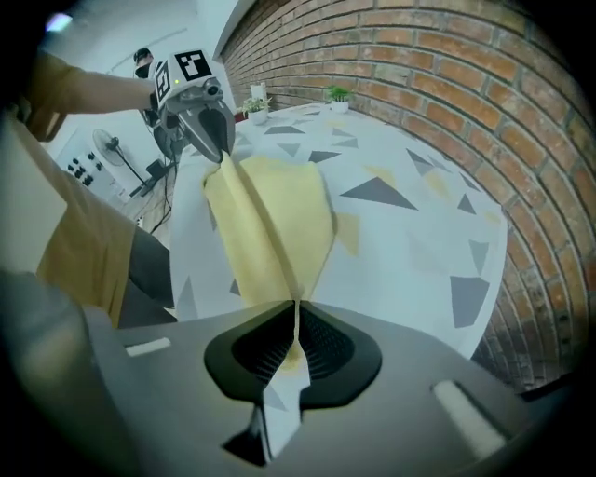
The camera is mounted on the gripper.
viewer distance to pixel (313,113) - 405 millimeters.
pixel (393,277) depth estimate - 122 millimeters.
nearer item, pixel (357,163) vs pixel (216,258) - Pixel (216,258).
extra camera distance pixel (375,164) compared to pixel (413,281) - 102 millimeters.
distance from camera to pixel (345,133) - 292 millimeters.
